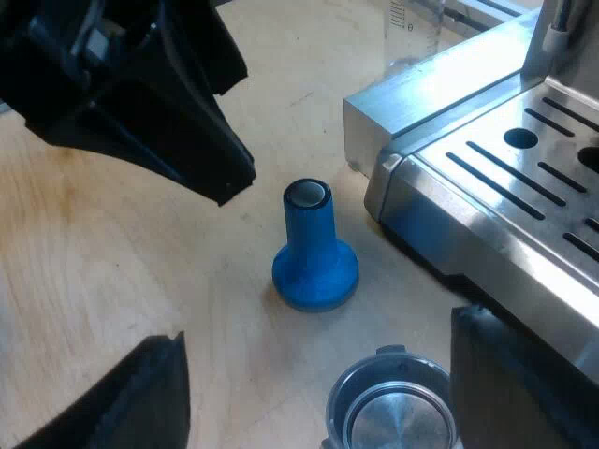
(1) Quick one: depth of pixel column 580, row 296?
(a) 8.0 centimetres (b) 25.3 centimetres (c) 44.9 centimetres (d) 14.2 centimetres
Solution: b
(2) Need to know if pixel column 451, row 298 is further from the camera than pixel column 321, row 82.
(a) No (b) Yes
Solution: a
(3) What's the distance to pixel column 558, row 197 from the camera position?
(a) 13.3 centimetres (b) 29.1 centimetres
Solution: b
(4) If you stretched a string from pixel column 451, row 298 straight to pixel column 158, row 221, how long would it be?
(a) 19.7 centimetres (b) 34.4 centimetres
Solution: a
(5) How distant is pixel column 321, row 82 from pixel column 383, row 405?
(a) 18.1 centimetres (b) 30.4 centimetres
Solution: b
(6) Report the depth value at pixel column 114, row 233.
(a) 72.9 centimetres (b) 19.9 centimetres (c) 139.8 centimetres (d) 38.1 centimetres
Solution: d
